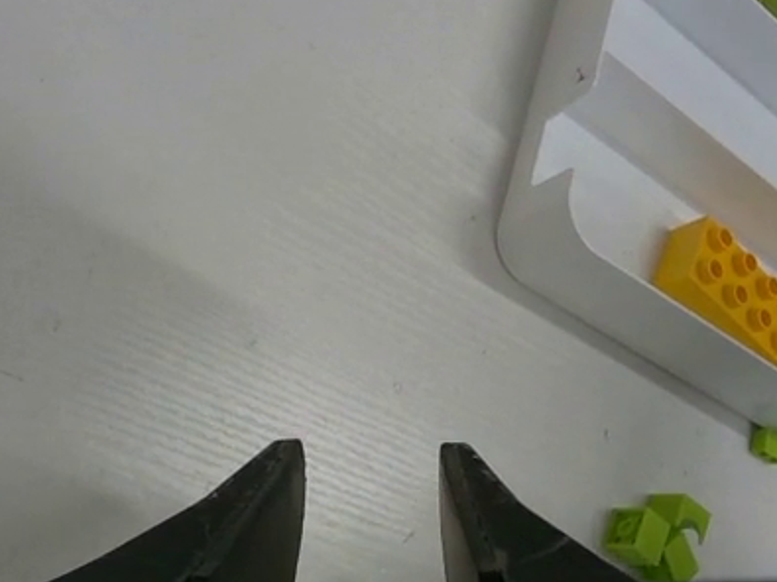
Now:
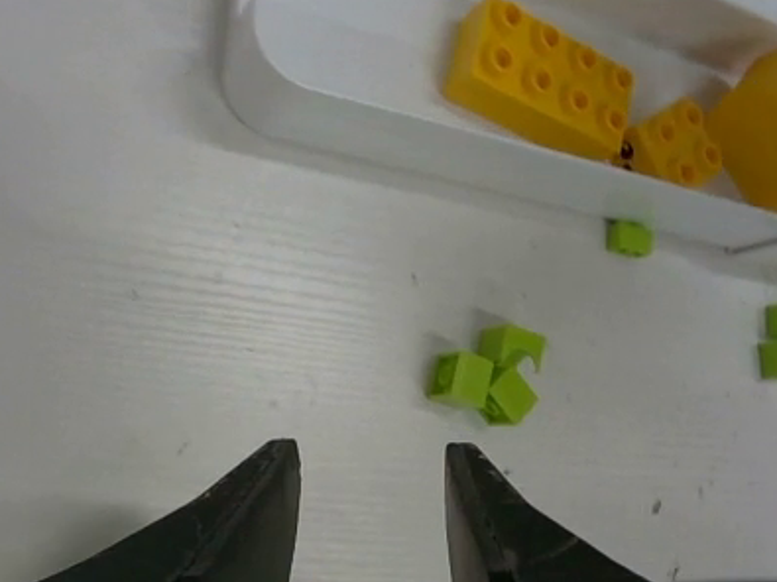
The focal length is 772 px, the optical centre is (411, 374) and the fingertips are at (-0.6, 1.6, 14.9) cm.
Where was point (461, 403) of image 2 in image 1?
[643, 555]
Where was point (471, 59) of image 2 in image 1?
[687, 265]
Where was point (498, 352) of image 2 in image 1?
[674, 518]
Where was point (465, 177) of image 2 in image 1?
[661, 359]
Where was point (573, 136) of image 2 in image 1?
[755, 345]
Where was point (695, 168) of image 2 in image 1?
out of view
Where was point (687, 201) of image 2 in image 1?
out of view
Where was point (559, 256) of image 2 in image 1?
[716, 447]
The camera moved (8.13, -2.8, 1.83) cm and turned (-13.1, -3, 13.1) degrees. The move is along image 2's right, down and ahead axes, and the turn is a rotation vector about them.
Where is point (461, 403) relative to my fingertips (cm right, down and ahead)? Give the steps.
Same point in image 1: (643, 555)
Lens distortion: small
Without the rotation = (643, 555) rotated by (13.1, 3, -13.1) degrees = (698, 317)
Shift in x = 698 - 461 = 237 px
Pixels from centre = 698 - 411 = 287 px
Depth = (focal length * move right - pixels from centre * move ahead) / shift = (772 * 8.13 - 287 * 1.83) / 237 = (6276.36 - 525.21) / 237 = 5751.15 / 237 = 24.3 cm
Right of the camera = (x - centre x) * depth / focal length = (461 - 411) * 24.3 / 772 = 1.6 cm
Down from the camera = (y - centre y) * depth / focal length = (403 - 374) * 24.3 / 772 = 0.9 cm
From the fingertips = (right, down, depth) - fingertips = (1.6, 0.9, 24.3) - (-0.6, 1.6, 14.9) = (2.2, -0.7, 9.4) cm
Between the fingers? no
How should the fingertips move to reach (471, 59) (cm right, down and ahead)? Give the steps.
Same point in image 1: (687, 265)
Lens distortion: small
Without the rotation = (687, 265) rotated by (13.1, 3, -13.1) degrees = (699, 0)
Shift in x = 699 - 471 = 228 px
Pixels from centre = 699 - 411 = 288 px
Depth = (focal length * move right - pixels from centre * move ahead) / shift = (772 * 8.13 - 288 * 1.83) / 228 = (6276.36 - 527.04) / 228 = 5749.32 / 228 = 25.2 cm
Right of the camera = (x - centre x) * depth / focal length = (471 - 411) * 25.2 / 772 = 2.0 cm
Down from the camera = (y - centre y) * depth / focal length = (59 - 374) * 25.2 / 772 = -10.3 cm
From the fingertips = (right, down, depth) - fingertips = (2.0, -10.3, 25.2) - (-0.6, 1.6, 14.9) = (2.6, -11.9, 10.3) cm
Between the fingers? no
